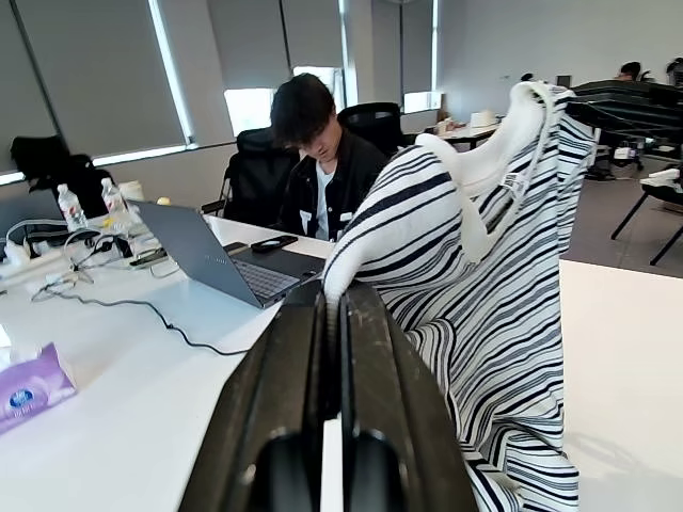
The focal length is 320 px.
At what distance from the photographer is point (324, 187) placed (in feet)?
3.712

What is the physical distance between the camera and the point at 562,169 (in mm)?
161

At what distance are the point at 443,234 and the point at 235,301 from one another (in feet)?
2.268

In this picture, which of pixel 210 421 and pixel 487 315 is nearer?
pixel 210 421

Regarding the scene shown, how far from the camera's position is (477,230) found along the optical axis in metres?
0.118

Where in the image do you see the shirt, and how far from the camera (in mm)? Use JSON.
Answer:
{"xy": [470, 289], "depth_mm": 143}

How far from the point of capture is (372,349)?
64mm

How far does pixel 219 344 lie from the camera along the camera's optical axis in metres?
0.589

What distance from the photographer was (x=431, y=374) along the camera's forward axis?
2.40 inches

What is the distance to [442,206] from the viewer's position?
0.097 metres

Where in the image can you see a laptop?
(215, 257)

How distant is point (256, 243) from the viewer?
1037 millimetres

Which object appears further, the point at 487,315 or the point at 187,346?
the point at 187,346

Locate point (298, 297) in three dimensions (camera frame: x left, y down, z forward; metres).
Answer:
(0.011, 0.006, 0.079)

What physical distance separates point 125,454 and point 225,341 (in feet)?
0.737

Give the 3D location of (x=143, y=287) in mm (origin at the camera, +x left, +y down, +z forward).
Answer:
(530, 34, 856)

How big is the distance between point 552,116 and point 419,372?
15.5cm

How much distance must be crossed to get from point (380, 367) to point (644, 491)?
0.400 metres

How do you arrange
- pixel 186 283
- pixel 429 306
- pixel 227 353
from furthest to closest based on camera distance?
pixel 186 283
pixel 227 353
pixel 429 306
